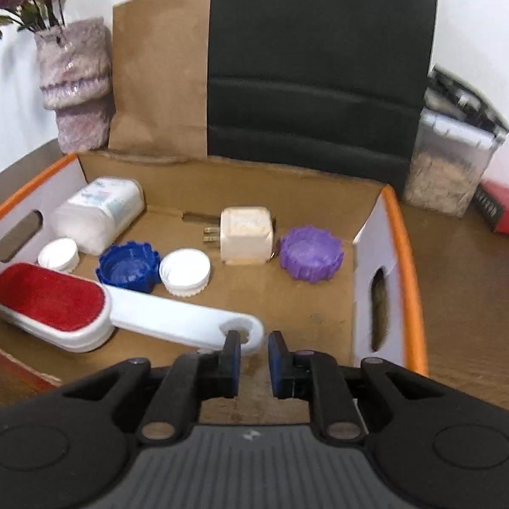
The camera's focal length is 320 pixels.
Question: To crop this photo so the blue cap @ (128,266) stays in but the cream plug adapter is cut off, which side should I trim from, left or right?
Answer: Right.

Question: Counting items across the picture from one side, which side, left or right, should you count from for the cream plug adapter to be counted after the blue cap @ (128,266)?
Answer: Left.

Question: Should a rope on the cotton swab tub @ (98,216) be pulled leftwards to centre it in the frame?
Answer: No.

